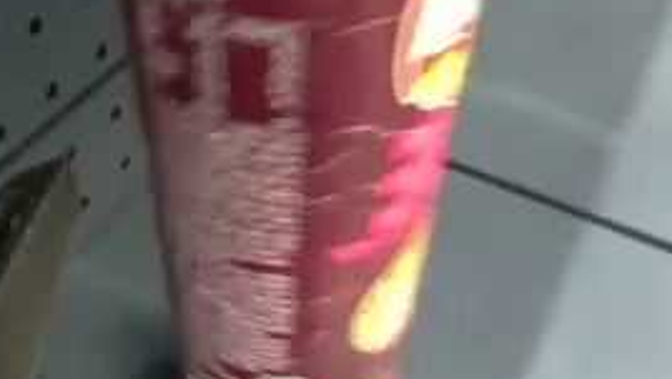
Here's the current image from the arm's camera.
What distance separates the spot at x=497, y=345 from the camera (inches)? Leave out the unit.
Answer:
10.6
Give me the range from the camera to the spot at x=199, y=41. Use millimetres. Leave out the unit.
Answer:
130
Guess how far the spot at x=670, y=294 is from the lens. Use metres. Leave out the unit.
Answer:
0.293
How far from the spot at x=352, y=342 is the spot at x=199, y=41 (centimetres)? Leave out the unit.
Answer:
8.2
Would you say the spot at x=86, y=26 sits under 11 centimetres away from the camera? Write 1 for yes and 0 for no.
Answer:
0
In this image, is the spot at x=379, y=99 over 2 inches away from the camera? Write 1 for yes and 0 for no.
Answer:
1
